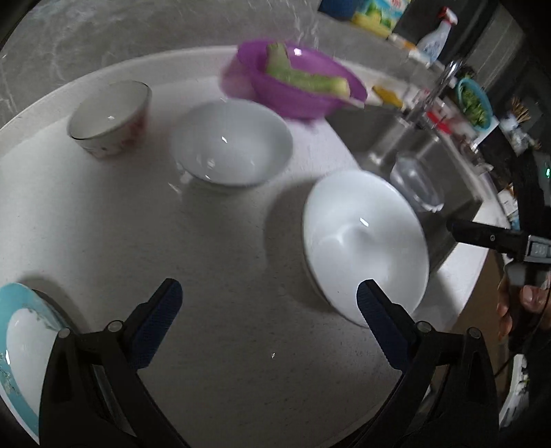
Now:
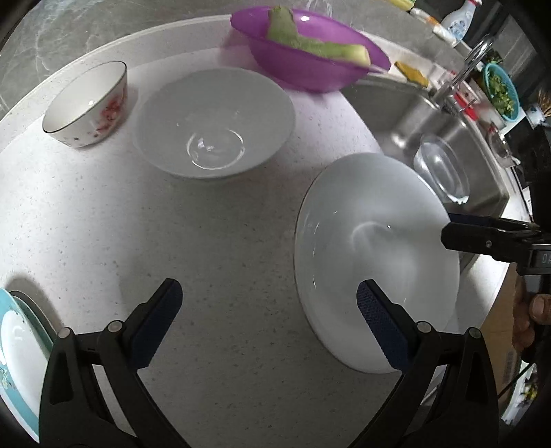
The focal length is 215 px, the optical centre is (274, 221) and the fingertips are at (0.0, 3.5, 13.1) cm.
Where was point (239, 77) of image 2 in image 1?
[248, 109]
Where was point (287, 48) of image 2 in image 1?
[283, 84]
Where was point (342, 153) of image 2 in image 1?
[327, 171]
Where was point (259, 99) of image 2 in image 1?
[263, 127]
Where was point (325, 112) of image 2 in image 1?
[313, 137]
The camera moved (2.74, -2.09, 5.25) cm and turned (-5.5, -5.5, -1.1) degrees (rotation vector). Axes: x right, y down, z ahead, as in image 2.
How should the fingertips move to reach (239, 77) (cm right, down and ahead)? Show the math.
Match in image 1: (248, 109)
Lens distortion: too large to triangulate
Depth by eye ≈ 19.1 cm
Right of the camera ≈ -3.8 cm
Down from the camera ≈ -15.5 cm
From the fingertips = (right, down, depth) - fingertips = (-3.8, -15.5, 19.1) - (0.0, 3.5, 13.1) = (-3.8, -19.0, 6.0) cm
Between the fingers? no
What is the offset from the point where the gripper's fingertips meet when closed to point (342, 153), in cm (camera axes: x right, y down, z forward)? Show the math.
Match in image 1: (327, 171)
Lens distortion: too large to triangulate
Depth by eye ≈ 22.6 cm
Right of the camera ≈ 7.7 cm
Down from the camera ≈ -7.7 cm
From the fingertips = (right, down, depth) - fingertips = (7.7, -7.7, 22.6) - (0.0, 3.5, 13.1) = (7.7, -11.2, 9.5) cm
Between the fingers? no
